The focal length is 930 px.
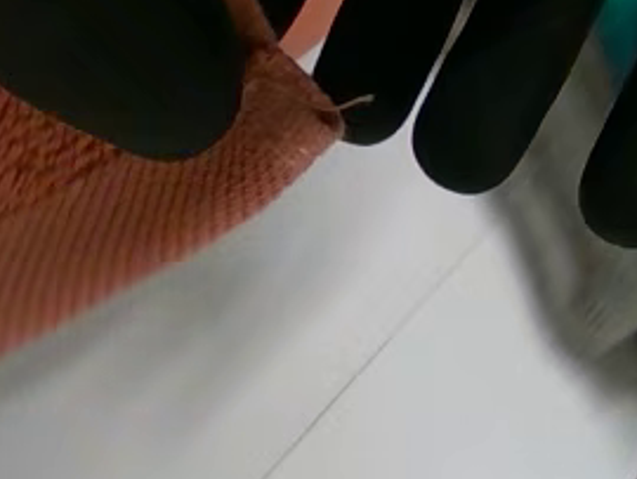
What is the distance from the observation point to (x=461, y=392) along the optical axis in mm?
312

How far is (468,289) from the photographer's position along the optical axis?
32.7 centimetres

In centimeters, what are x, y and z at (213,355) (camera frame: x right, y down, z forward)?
(-2.7, 3.0, 24.6)

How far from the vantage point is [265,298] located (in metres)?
0.263

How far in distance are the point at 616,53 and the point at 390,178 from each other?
0.086m

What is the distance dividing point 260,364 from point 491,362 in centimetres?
10.5

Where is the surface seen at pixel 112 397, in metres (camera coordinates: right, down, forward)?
(-0.049, 0.037, 0.224)

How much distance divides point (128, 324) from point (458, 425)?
0.127 metres

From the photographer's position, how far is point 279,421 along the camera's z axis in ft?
0.841

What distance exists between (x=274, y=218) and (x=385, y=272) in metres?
0.047

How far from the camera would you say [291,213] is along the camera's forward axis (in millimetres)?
277

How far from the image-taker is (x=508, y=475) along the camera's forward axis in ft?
1.048

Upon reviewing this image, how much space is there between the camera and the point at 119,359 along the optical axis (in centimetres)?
22.7

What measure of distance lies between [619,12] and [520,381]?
5.24 inches

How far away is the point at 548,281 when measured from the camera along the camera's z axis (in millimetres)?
341

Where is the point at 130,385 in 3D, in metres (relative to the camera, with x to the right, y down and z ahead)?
(-0.045, 0.035, 0.228)

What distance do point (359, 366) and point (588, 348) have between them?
0.103 meters

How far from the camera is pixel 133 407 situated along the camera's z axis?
0.745ft
